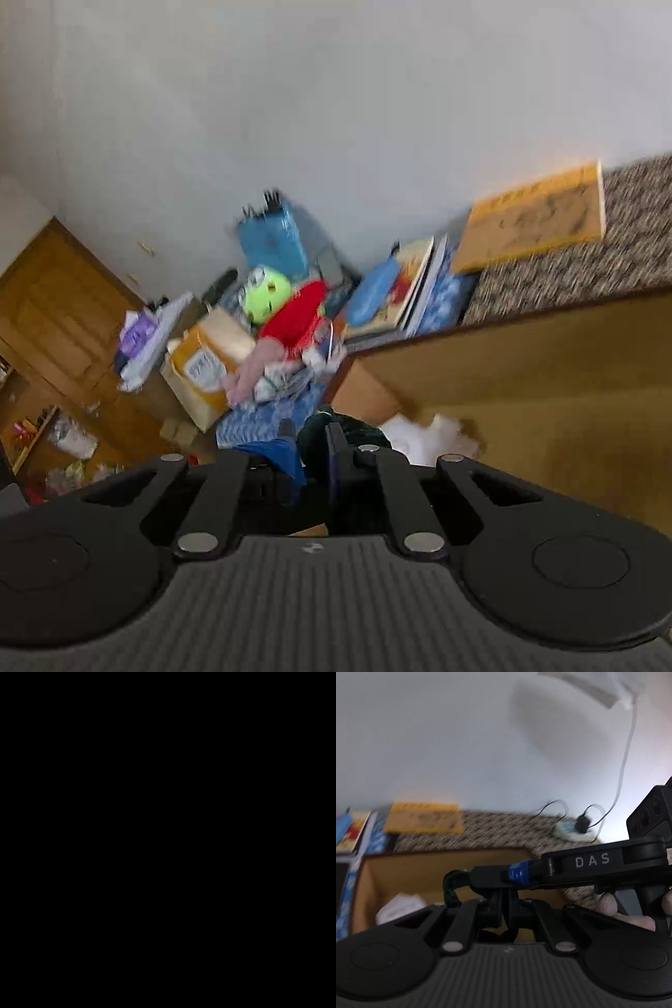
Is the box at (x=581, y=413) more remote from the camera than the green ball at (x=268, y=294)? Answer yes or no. No.
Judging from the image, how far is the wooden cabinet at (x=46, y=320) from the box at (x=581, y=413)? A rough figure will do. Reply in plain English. They're about 2619 mm apart.
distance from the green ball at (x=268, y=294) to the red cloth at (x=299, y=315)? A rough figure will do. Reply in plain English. Roughly 97 mm.
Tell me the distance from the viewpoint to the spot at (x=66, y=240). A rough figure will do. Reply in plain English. Maybe 2003 mm.
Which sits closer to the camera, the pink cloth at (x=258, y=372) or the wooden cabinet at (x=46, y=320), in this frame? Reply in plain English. The pink cloth.
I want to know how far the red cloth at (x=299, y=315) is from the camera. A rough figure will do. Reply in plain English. The depth is 816 mm.
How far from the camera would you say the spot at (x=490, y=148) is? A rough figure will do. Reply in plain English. It's 551 mm away.
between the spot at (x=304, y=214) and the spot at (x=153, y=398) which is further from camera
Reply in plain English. That's the spot at (x=153, y=398).
